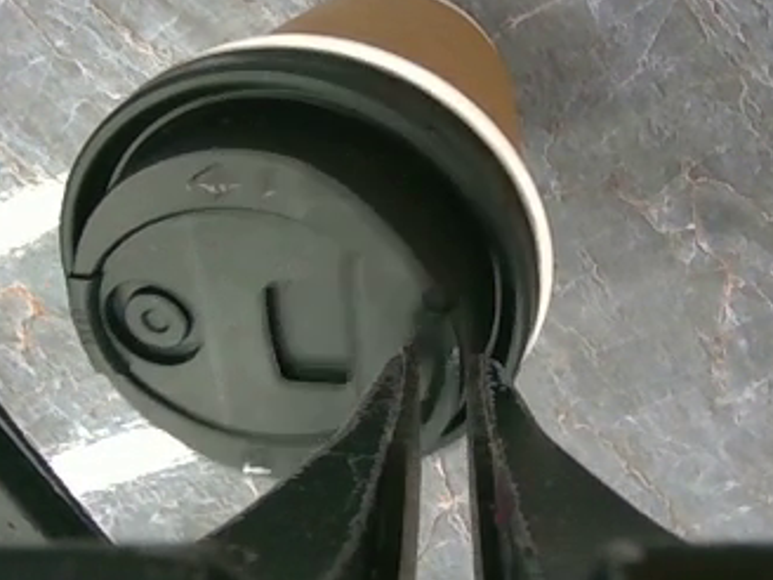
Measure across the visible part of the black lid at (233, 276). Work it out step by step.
Physical size ≈ 7.7 cm
Edges: (70, 281), (515, 270)
Size in pixels = √((515 - 70)² + (281 - 270)²) = 445 px
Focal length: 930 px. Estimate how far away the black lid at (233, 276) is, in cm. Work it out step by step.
Distance = focal length × physical size / size in pixels = 930 × 7.7 / 445 = 16.1 cm
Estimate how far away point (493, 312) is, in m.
0.162
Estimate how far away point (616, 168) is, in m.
0.258
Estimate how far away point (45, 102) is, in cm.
26.9
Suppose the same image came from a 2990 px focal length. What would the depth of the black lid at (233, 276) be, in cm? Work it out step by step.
Distance = focal length × physical size / size in pixels = 2990 × 7.7 / 445 = 51.7 cm
